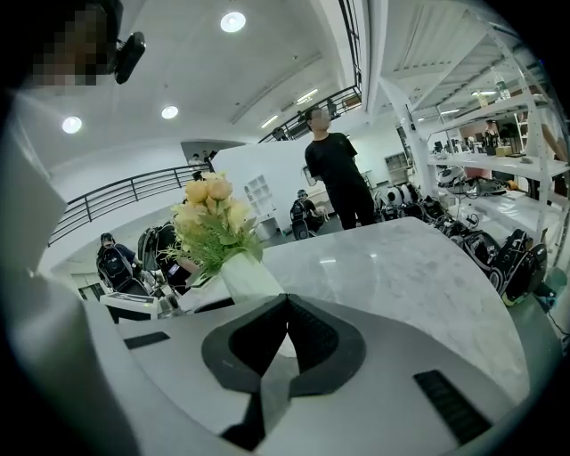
3 m: is point x=250, y=138 farther than that from the camera?
Yes.
Depth of the vase at x=250, y=276 from the viewer (metres)? Digits only.
0.16
How much farther from the camera is point x=300, y=136 than point x=166, y=206 (metres)? Digits only.
1.35
Checking: how far is point x=286, y=228 from my camera right now (metres)? Digits only.
3.95
Please give distance of point x=394, y=313 from the vase at x=250, y=276. I need it in metres. Digits only.
0.25
Is point x=251, y=187 at a shallower depth than point x=388, y=223?
No.
